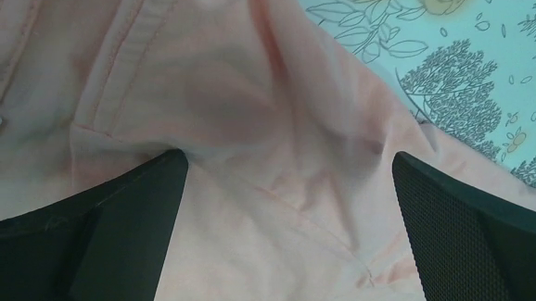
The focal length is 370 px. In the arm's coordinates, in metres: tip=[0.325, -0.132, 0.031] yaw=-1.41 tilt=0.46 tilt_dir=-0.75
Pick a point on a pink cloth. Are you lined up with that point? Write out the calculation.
Pink cloth: at (158, 33)
Spot straight below the gripper: (276, 141)
Gap right in the picture ≈ -0.040 m
Gap up in the picture ≈ 0.056 m
Picture right, in the arm's axes = (cos(yaw), sin(yaw)) = (cos(-1.41), sin(-1.41)) = (0.160, -0.987)
Picture up, in the arm's axes = (-sin(yaw), cos(yaw)) = (0.987, 0.160)
Move = gap right × picture right + gap up × picture up = -0.040 × (0.160, -0.987) + 0.056 × (0.987, 0.160) = (0.049, 0.048) m
Goal = tip + move = (0.325, -0.132) + (0.049, 0.048) = (0.374, -0.084) m
Length of the move = √(0.049² + 0.048²) = 0.069 m
Lined up (within 0.02 m)? 0.069 ≥ 0.02, so no
